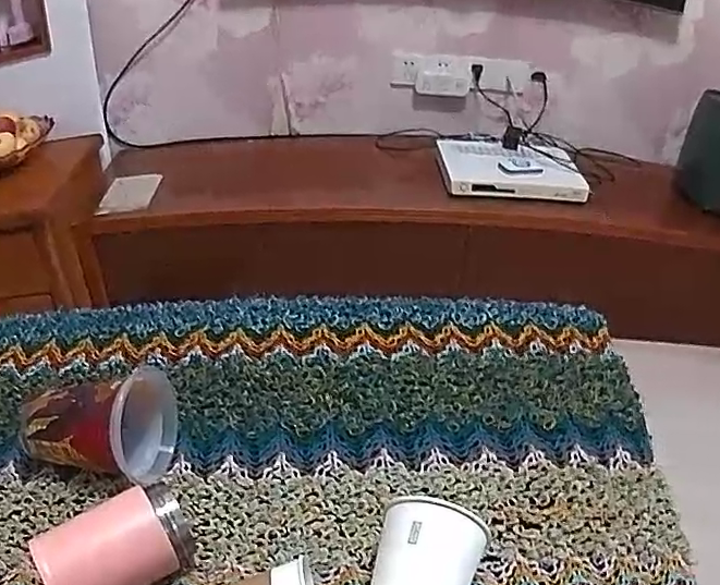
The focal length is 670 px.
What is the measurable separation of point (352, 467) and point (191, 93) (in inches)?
55.16

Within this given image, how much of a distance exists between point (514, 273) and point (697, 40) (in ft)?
2.734

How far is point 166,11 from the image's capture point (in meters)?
1.518

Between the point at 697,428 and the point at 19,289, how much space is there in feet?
5.218

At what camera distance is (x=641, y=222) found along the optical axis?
1458 mm

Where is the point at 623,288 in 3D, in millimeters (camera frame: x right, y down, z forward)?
(626, -36, 1542)

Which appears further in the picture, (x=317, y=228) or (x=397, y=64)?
(x=397, y=64)

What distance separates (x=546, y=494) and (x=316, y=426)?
19.0cm

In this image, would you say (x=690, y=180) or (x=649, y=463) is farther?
(x=690, y=180)

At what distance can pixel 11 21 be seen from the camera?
4.698 feet

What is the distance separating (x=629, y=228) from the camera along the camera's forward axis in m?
1.437

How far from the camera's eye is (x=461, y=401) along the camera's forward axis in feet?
1.827

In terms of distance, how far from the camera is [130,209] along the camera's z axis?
145.5cm

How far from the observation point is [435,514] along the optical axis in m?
0.383

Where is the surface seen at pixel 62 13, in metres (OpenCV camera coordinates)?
(-0.688, -0.717, 1.408)

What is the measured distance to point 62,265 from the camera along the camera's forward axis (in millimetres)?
1379

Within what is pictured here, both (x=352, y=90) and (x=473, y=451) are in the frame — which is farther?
(x=352, y=90)
